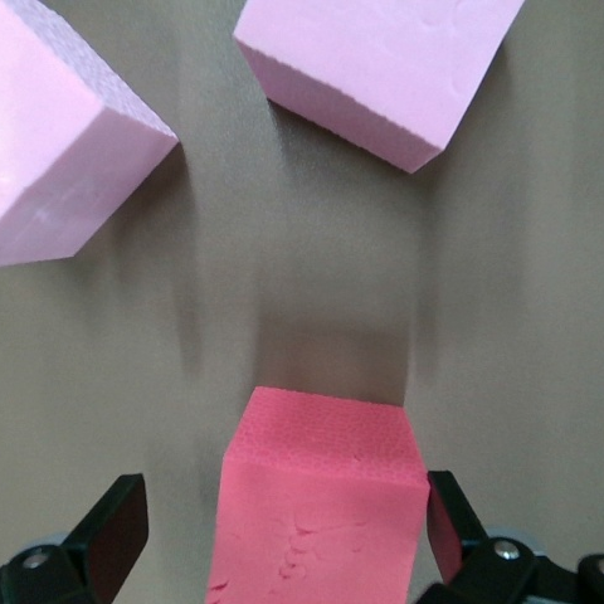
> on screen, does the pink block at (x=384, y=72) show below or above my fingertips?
above
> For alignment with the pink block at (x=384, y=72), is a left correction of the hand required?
no
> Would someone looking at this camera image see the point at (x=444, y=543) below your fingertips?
yes
